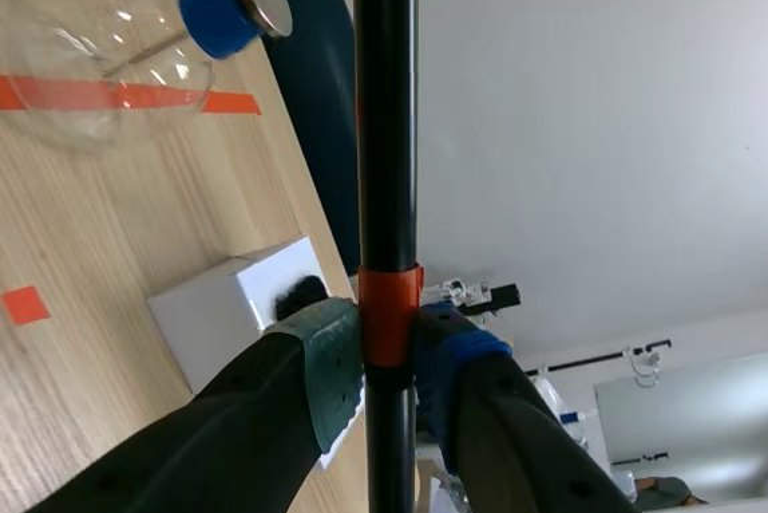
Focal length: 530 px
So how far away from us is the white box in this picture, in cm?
Approximately 34.8 cm

